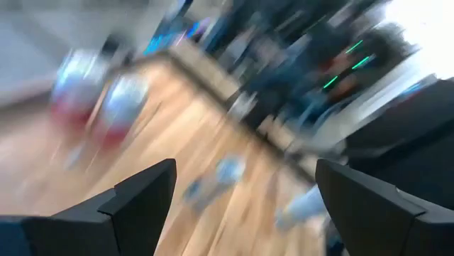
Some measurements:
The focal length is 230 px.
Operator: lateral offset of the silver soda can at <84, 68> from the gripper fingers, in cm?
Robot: 23.3 cm left.
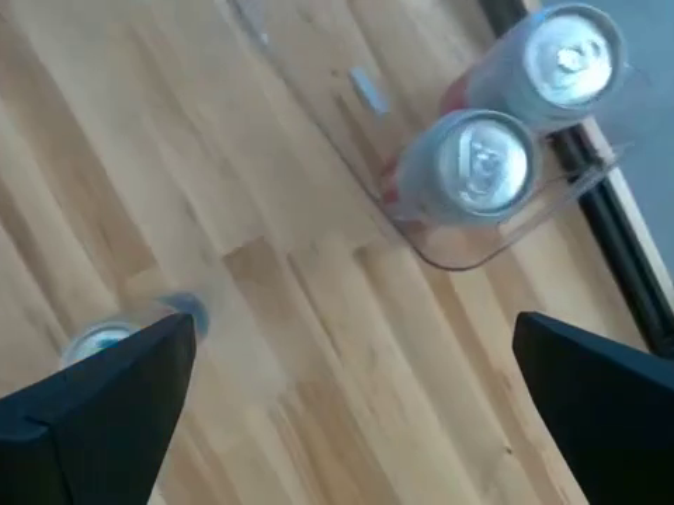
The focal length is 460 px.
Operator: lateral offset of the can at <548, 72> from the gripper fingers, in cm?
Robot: 10.9 cm right.
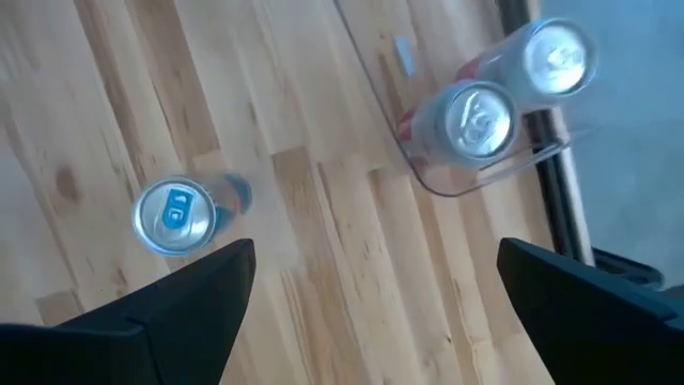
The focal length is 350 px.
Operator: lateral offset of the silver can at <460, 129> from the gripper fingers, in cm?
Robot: 6.7 cm right.
